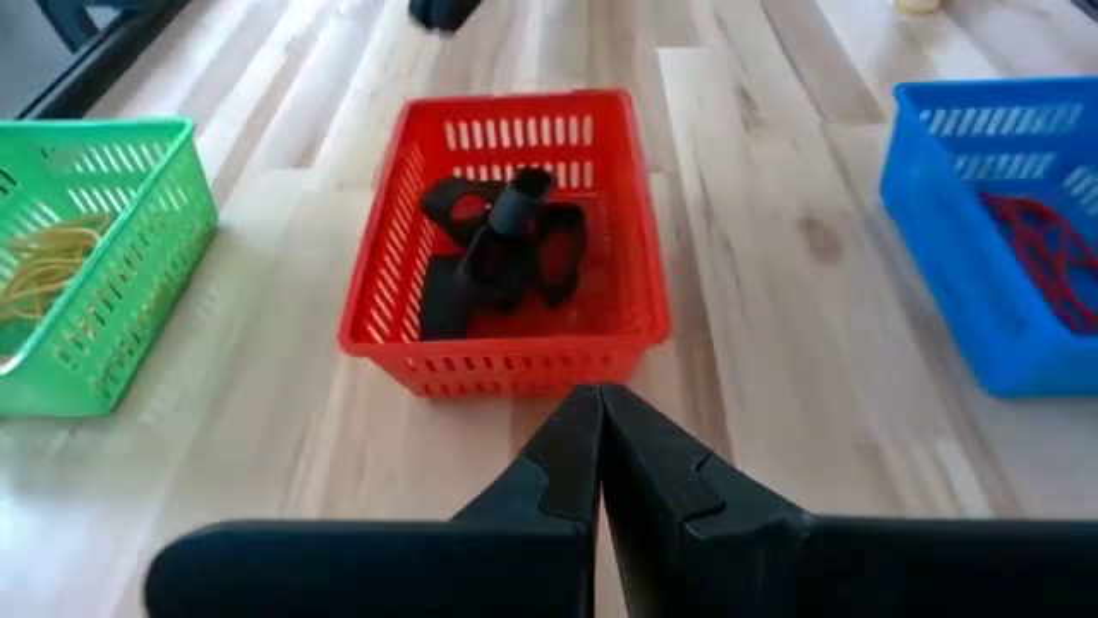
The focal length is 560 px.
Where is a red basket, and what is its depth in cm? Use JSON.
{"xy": [536, 351], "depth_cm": 18.5}
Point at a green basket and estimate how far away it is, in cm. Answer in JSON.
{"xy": [81, 165], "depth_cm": 29.1}
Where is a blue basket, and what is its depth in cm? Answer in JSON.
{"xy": [997, 138], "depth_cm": 27.5}
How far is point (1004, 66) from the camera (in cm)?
36.9
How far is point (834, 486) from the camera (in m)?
0.206
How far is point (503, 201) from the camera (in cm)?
24.4
